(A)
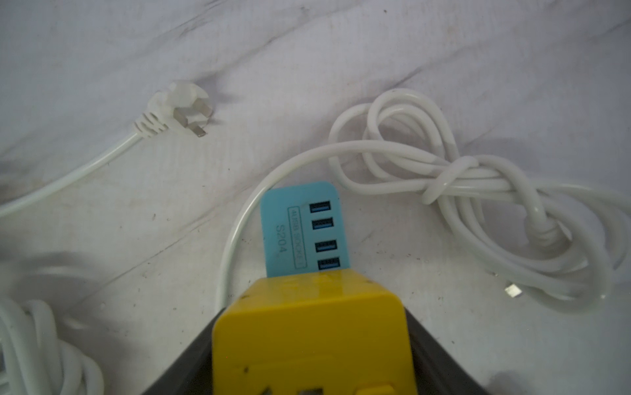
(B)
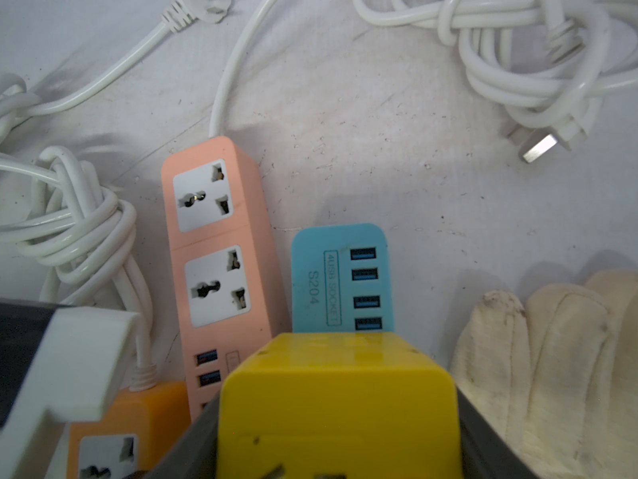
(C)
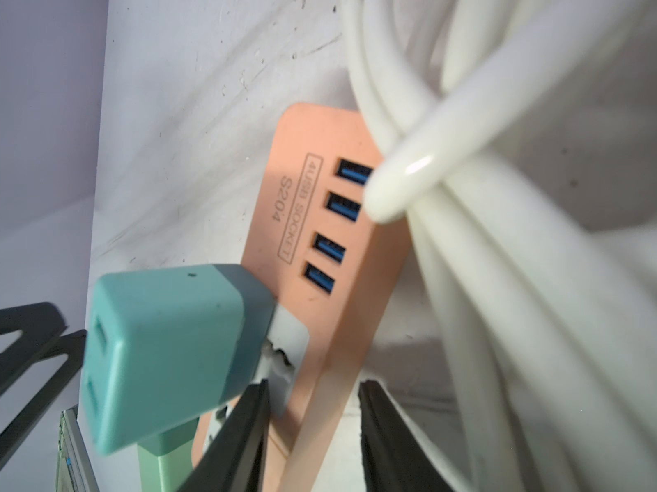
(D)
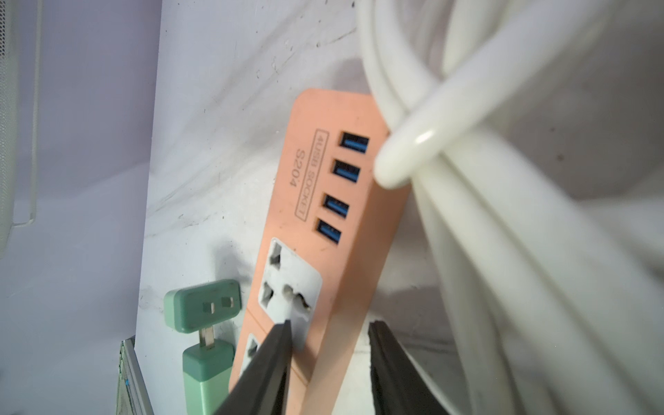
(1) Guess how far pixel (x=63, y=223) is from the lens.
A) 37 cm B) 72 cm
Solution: A)
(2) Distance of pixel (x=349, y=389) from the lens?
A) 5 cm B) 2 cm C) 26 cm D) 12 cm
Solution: D)
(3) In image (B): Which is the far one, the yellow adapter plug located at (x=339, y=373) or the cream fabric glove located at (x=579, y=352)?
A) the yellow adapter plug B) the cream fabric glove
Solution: B)
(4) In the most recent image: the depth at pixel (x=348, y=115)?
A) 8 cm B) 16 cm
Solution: A)
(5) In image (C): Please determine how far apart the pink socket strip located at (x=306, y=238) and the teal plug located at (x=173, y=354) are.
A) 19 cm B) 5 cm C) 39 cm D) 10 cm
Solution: B)
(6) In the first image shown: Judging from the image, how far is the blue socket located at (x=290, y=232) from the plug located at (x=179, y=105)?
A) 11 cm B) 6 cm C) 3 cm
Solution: A)
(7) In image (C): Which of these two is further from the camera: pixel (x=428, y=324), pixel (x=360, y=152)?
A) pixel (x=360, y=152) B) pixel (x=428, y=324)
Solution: B)
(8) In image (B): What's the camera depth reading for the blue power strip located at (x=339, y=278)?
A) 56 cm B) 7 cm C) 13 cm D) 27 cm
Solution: C)
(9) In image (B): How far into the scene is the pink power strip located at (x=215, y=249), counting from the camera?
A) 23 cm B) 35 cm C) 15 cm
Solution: C)
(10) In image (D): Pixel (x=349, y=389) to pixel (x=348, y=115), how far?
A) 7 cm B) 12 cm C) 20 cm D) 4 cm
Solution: B)
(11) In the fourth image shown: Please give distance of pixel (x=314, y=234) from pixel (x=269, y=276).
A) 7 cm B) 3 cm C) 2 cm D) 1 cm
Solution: B)
